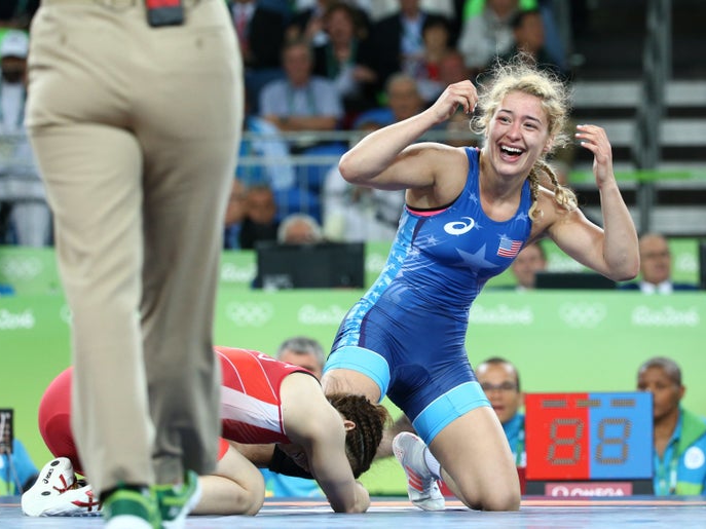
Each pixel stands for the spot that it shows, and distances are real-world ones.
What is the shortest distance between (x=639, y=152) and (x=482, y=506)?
14130mm

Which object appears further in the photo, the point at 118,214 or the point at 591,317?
the point at 591,317

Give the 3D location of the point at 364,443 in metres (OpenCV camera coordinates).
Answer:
(0.04, 0.60, 8.90)

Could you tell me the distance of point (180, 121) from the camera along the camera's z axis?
509cm

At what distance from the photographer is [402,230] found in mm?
9883

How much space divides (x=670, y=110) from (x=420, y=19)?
3.44 m

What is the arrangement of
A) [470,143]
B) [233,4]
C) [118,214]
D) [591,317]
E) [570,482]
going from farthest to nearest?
[233,4], [470,143], [591,317], [570,482], [118,214]

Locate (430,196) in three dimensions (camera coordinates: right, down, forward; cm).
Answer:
(28, -25, 965)

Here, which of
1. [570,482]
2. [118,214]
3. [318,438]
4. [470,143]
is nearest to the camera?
[118,214]

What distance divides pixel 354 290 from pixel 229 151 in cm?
999

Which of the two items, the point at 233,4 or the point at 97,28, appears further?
the point at 233,4

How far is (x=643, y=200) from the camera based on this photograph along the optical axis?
69.0 ft

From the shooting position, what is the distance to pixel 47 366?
14.7 metres

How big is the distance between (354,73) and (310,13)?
1.31 metres

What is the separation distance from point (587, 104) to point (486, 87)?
15214mm

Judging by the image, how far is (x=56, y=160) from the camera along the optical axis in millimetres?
5012

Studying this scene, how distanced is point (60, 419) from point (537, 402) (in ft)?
11.3

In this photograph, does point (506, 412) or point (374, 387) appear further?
point (506, 412)

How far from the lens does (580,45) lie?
27139mm

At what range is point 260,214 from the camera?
1928cm

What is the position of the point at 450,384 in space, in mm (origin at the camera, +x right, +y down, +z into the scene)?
(360, 443, 9828)

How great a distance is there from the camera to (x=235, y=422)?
27.9 feet

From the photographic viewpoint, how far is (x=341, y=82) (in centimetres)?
2250
